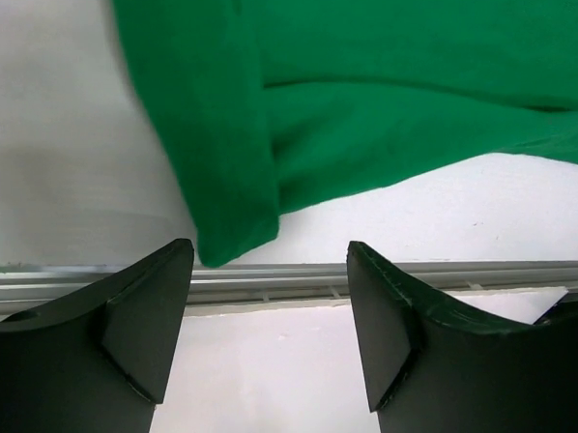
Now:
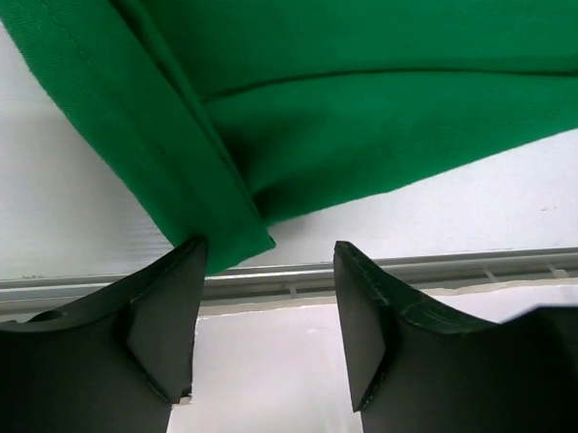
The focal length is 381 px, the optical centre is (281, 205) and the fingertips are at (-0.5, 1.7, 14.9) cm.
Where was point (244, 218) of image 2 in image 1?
[268, 203]
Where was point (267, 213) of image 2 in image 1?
[285, 200]
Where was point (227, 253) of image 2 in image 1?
[240, 241]
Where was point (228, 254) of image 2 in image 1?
[241, 242]
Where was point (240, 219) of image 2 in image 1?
[264, 204]
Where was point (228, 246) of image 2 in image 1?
[244, 233]
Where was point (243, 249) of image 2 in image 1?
[253, 238]
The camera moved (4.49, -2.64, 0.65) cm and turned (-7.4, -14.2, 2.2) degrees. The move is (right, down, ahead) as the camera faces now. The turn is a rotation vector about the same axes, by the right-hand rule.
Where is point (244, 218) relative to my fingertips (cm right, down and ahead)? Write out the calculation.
Same point in image 1: (268, 203)
Lens distortion: small
With the camera's turn undone = (268, 203) rotated by (7.4, 14.2, -2.2) degrees = (363, 151)
Shift in x = 363 − 244 = 119 px
Pixels from centre = 363 − 281 = 82 px
Depth = (focal length × move right − pixels from centre × move ahead) / shift = (381 × 4.49 − 82 × 0.65) / 119 = (1710.69 − 53.3) / 119 = 1657.39 / 119 = 13.9 cm
Right of the camera = (x − centre x) × depth / focal length = (244 − 281) × 13.9 / 381 = -1.3 cm
Down from the camera = (y − centre y) × depth / focal length = (218 − 205) × 13.9 / 381 = 0.5 cm
Offset = (right, down, depth) − fingertips = (-1.3, 0.5, 13.9) − (-0.5, 1.7, 14.9) = (-0.8, -1.2, -1.0) cm
Is that point where the fingertips would close? maybe
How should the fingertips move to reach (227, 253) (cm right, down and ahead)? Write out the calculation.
Same point in image 1: (240, 241)
Lens distortion: small
With the camera's turn undone = (240, 241) rotated by (7.4, 14.2, -2.2) degrees = (335, 191)
Shift in x = 335 − 227 = 108 px
Pixels from centre = 335 − 281 = 54 px
Depth = (focal length × move right − pixels from centre × move ahead) / shift = (381 × 4.49 − 54 × 0.65) / 108 = (1710.69 − 35.1) / 108 = 1675.59 / 108 = 15.5 cm
Right of the camera = (x − centre x) × depth / focal length = (227 − 281) × 15.5 / 381 = -2.2 cm
Down from the camera = (y − centre y) × depth / focal length = (253 − 205) × 15.5 / 381 = 2.0 cm
Offset = (right, down, depth) − fingertips = (-2.2, 2.0, 15.5) − (-0.5, 1.7, 14.9) = (-1.7, 0.3, 0.6) cm
Is that point where the fingertips would close? yes
